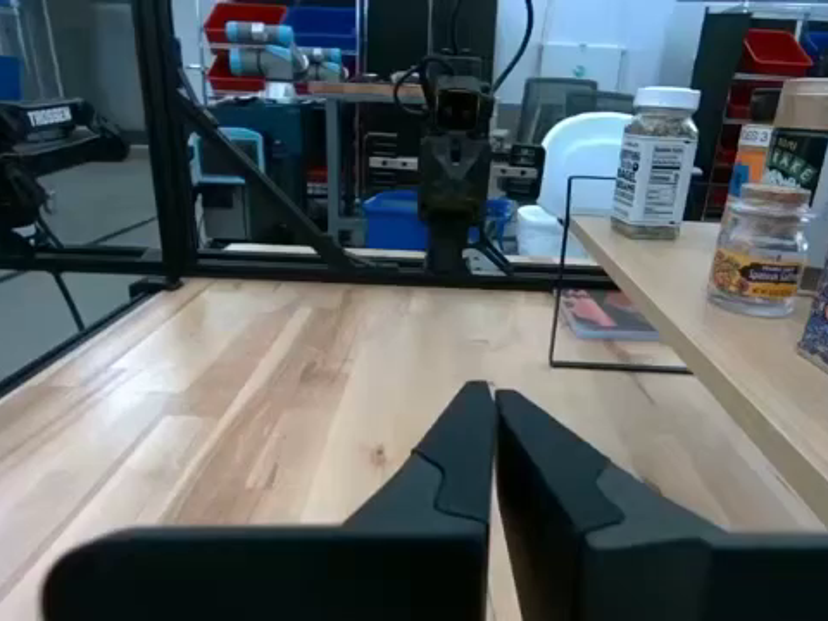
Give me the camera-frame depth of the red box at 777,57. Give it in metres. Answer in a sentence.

In this image, the depth of the red box at 777,57 is roughly 4.285 m.

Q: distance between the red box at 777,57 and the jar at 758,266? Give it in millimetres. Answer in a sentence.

As the crow flies, the red box at 777,57 to the jar at 758,266 is 5101 mm.

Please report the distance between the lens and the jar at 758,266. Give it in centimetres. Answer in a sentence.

The jar at 758,266 sits 26.6 cm from the camera.

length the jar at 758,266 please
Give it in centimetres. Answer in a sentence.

Tip to tip, the jar at 758,266 measures about 6.1 cm.

